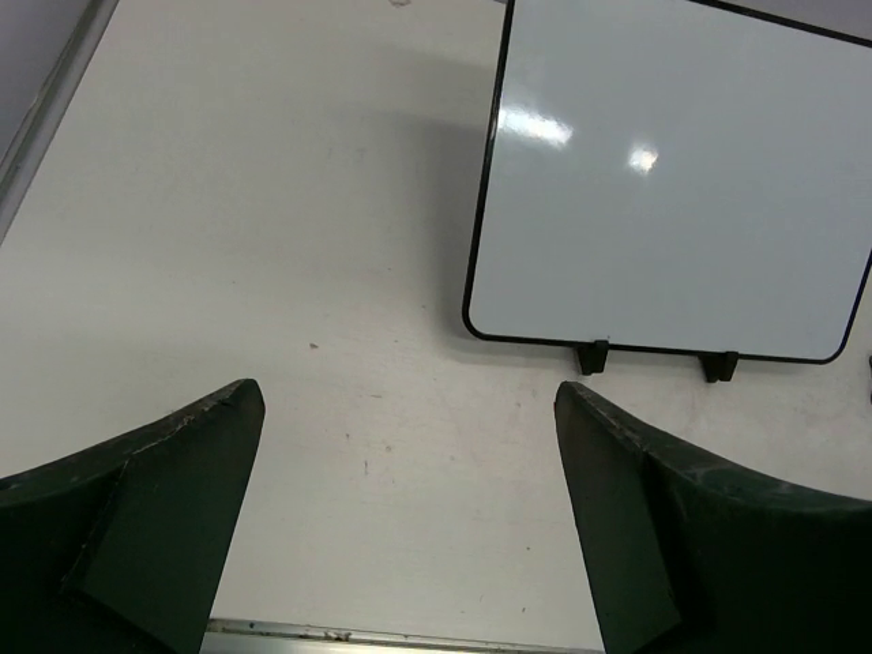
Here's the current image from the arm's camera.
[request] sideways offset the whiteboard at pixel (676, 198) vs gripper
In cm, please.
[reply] right 22.3 cm
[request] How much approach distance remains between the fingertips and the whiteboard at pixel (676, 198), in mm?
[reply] 307 mm
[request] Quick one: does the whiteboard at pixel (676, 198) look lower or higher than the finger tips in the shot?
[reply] higher
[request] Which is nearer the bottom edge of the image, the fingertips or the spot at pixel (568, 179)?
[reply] the fingertips
